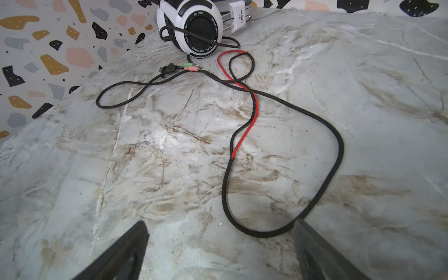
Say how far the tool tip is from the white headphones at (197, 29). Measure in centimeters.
32
